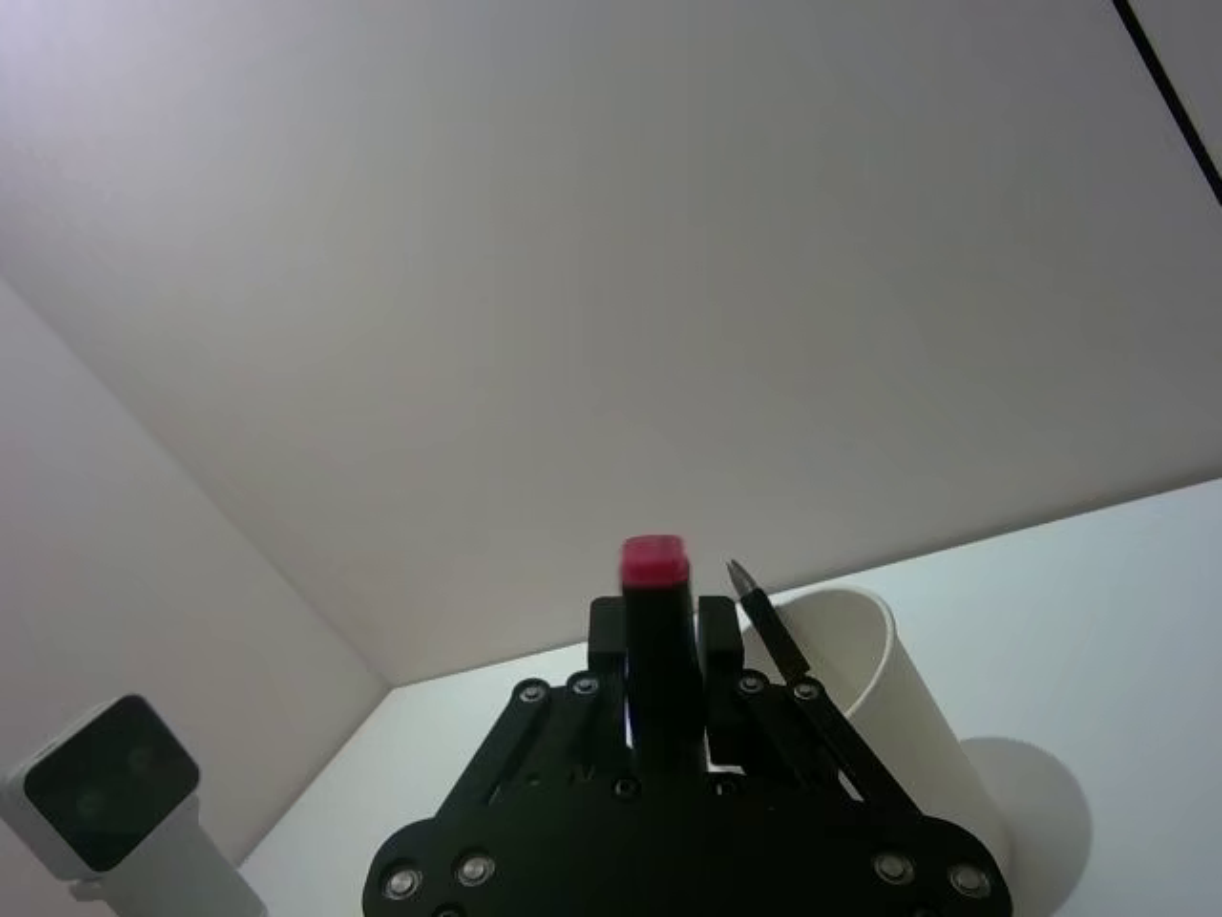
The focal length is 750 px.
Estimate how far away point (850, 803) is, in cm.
11.1
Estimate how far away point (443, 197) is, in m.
0.507
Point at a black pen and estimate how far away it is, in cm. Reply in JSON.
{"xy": [766, 612], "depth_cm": 31.4}
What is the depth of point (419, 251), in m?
0.544
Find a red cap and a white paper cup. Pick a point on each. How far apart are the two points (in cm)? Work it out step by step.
Red cap: pixel (652, 562), depth ~ 14.7 cm
White paper cup: pixel (842, 629), depth ~ 30.7 cm
Offset across the image ~ 10.0 cm
Depth offset = 30.7 - 14.7 = 16.0 cm
Distance = sqrt(offset across the image**2 + depth offset**2) = sqrt(10.0**2 + 16.0**2) = 18.9 cm
